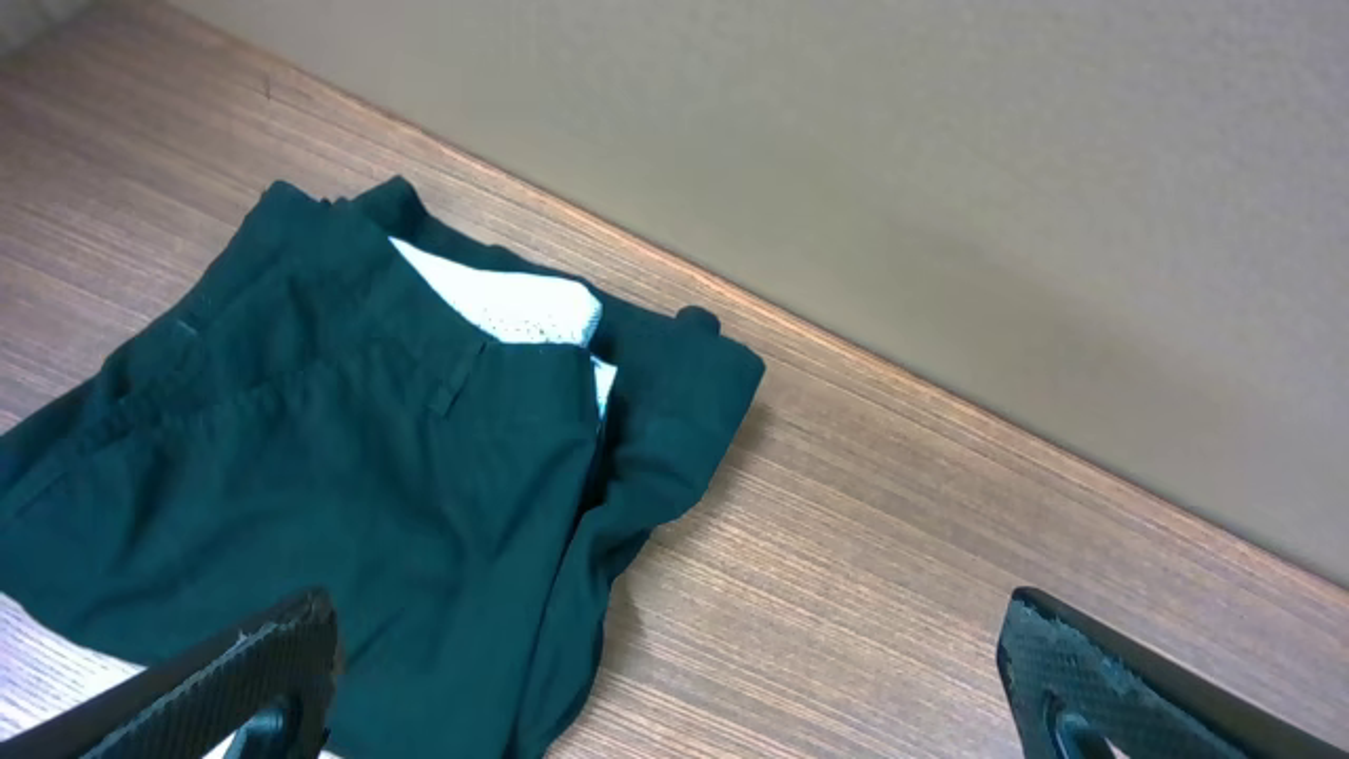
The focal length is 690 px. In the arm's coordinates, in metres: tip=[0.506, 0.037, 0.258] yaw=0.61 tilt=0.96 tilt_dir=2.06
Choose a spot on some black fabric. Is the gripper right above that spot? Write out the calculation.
Black fabric: at (310, 439)
Spot straight below the gripper: (578, 707)
Error right in the picture ≈ -0.136 m
Error up in the picture ≈ 0.114 m
Picture right, in the arm's axes = (cos(yaw), sin(yaw)) = (cos(0.61), sin(0.61)) = (0.820, 0.573)
Picture up, in the arm's axes = (-sin(yaw), cos(yaw)) = (-0.573, 0.820)
Move = error right × picture right + error up × picture up = -0.136 × (0.820, 0.573) + 0.114 × (-0.573, 0.820) = (-0.177, 0.016) m
Goal = tip + move = (0.506, 0.037) + (-0.177, 0.016) = (0.329, 0.053) m
Distance to move = √((-0.177)² + 0.016²) = 0.178 m
Lined up (within 0.02 m)? 0.178 ≥ 0.02, so no
